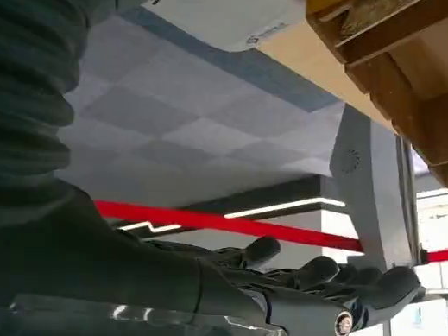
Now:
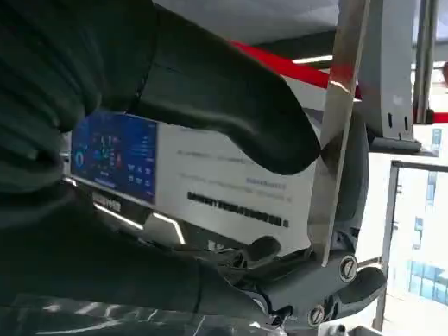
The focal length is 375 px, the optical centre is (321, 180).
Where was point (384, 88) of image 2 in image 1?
[384, 240]
